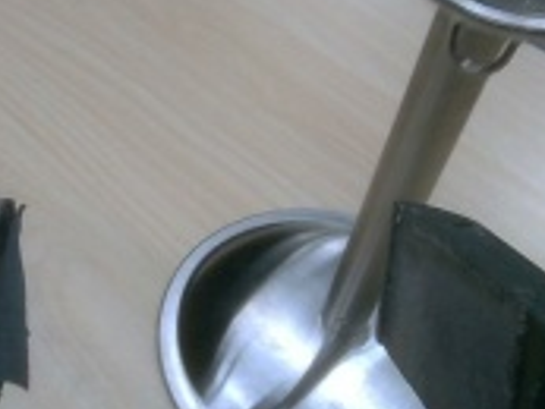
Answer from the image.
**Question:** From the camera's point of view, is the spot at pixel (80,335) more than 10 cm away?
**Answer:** Yes

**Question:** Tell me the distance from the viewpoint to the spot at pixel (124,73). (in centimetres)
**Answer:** The spot at pixel (124,73) sits about 40.3 cm away.

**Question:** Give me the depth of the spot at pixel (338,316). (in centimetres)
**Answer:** About 27.6 cm from the camera.

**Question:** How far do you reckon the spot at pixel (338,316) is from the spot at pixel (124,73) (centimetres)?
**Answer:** roughly 21.0 cm

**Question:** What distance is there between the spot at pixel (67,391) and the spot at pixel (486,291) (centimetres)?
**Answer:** Estimated: 22.0 cm.

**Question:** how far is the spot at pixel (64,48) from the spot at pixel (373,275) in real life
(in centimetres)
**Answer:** Around 25.7 cm.

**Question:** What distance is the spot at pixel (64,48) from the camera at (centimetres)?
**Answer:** I'd say 41.2 cm.

